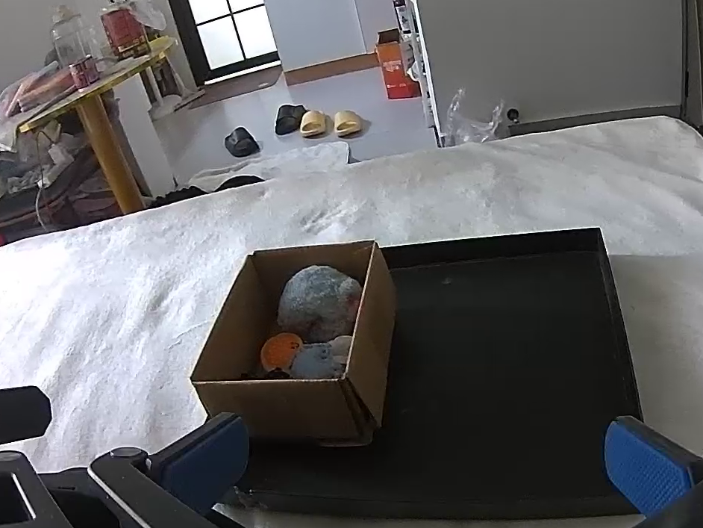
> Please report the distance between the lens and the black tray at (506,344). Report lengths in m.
The camera is 0.520 m from the black tray at (506,344).
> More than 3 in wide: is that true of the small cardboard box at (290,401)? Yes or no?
yes
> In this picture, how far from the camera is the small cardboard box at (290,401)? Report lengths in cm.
It's 41.8 cm away.
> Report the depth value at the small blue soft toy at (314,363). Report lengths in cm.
Approximately 47.9 cm.
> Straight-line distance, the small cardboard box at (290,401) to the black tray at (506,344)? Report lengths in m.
I'd say 0.211 m.
